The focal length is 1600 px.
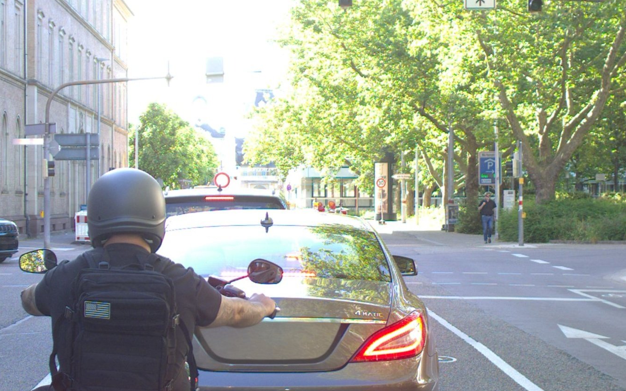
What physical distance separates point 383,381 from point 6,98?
46.5 metres

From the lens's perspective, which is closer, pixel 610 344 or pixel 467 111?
pixel 610 344

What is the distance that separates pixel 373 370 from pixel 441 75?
64.4m

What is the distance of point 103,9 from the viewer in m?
79.5

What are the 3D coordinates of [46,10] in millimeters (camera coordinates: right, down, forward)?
(-10110, -7012, 60554)

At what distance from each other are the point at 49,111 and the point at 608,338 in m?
45.0

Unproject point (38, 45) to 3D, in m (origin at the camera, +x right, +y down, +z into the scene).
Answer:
(-10.39, -5.63, 60.22)

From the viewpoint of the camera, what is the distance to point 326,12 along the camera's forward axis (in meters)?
75.1

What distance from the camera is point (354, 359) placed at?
7964mm

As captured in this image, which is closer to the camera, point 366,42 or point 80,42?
point 80,42

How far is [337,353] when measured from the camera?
26.1 feet

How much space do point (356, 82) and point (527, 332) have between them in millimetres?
59378

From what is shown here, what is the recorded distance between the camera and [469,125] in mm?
69067

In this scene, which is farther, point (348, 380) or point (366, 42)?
point (366, 42)

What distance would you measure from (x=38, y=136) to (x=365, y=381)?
5342 centimetres

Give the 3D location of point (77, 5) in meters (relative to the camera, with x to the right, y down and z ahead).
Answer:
(-10.21, -8.15, 68.94)

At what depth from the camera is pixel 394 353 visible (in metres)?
8.05

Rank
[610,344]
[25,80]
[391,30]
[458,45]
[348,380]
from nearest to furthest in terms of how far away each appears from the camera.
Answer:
[348,380] → [610,344] → [25,80] → [458,45] → [391,30]

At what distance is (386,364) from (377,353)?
32cm

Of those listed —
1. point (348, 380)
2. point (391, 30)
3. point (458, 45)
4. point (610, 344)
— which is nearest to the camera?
point (348, 380)

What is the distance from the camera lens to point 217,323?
512cm

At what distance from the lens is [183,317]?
4932 millimetres

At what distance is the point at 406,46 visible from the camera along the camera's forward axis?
226 feet
